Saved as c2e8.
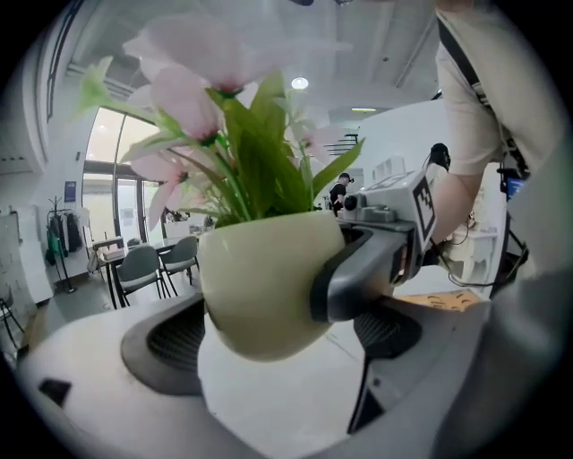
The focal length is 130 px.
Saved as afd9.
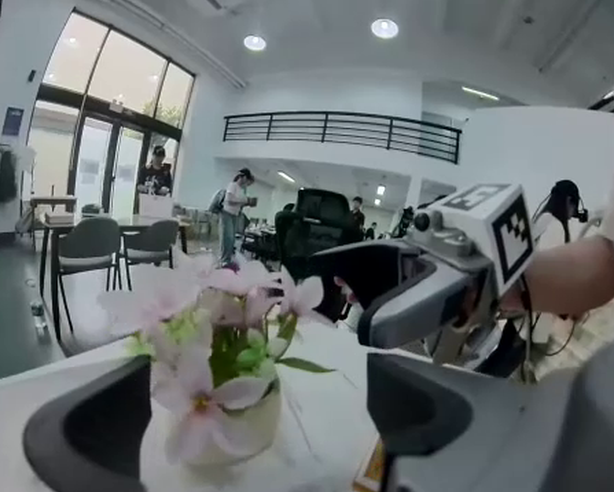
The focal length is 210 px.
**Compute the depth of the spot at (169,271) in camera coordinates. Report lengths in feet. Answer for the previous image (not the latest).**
3.9 ft

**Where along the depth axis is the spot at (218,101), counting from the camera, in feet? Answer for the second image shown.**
15.5 ft

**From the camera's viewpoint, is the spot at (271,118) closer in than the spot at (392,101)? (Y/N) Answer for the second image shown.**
N

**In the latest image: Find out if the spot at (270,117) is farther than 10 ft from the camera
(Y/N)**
Y

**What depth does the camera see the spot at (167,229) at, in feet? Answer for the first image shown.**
4.9 ft

